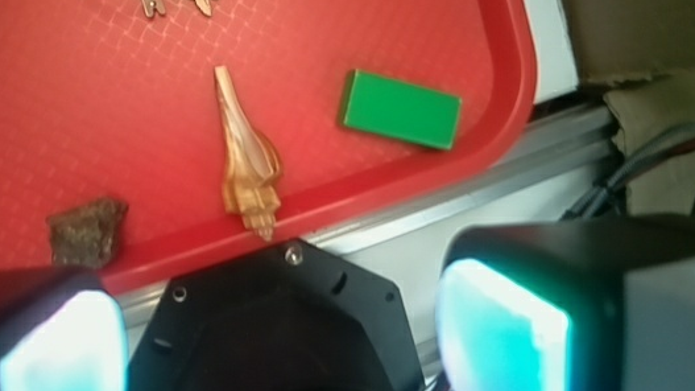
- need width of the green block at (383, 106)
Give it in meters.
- 0.029 m
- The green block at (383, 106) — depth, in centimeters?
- 22.3 cm
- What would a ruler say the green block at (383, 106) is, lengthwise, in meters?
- 0.063 m
